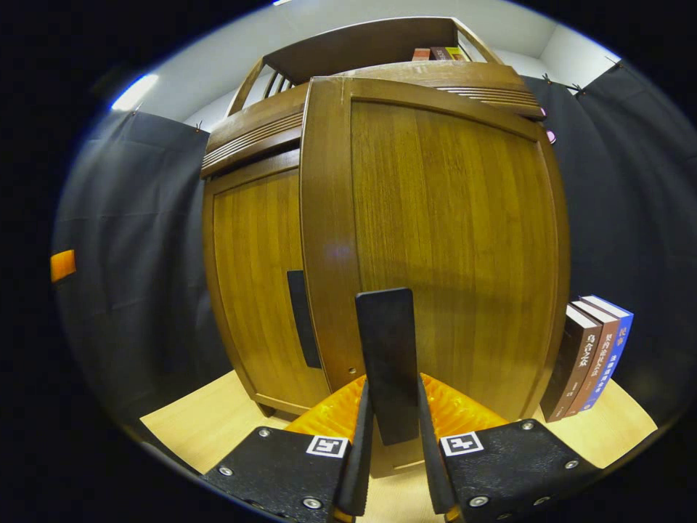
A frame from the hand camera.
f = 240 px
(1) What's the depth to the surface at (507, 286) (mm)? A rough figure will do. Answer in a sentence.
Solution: The surface at (507, 286) sits about 187 millimetres away.
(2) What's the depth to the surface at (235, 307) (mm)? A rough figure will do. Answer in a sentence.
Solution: The surface at (235, 307) sits about 379 millimetres away.
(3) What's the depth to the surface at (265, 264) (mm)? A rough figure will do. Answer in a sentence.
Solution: The surface at (265, 264) sits about 334 millimetres away.
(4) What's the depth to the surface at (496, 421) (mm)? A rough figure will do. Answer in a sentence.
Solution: The surface at (496, 421) sits about 62 millimetres away.
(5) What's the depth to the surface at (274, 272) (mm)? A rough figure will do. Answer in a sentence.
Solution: The surface at (274, 272) sits about 330 millimetres away.
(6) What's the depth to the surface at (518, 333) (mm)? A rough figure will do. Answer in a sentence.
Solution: The surface at (518, 333) sits about 192 millimetres away.
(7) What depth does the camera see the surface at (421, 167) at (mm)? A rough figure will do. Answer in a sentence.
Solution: Its depth is about 175 millimetres.
